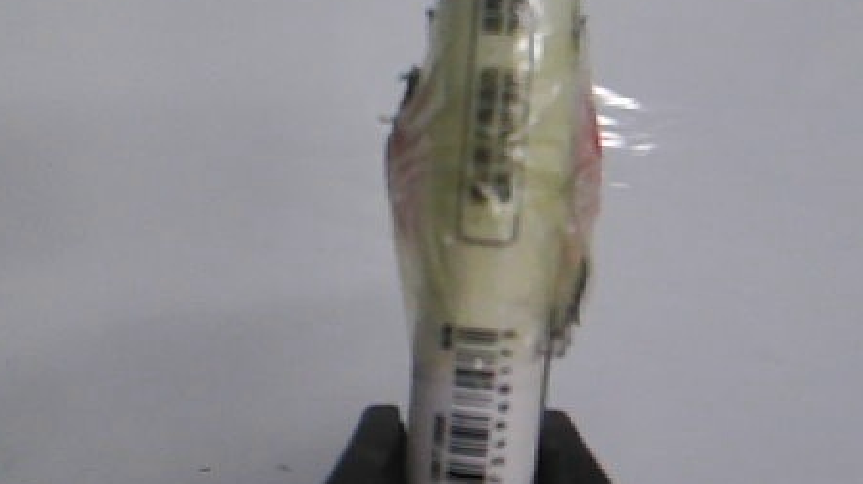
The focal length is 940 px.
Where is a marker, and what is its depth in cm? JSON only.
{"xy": [494, 143], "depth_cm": 8.6}
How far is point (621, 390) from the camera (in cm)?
25.1
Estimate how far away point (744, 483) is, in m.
0.260
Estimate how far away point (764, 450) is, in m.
0.261
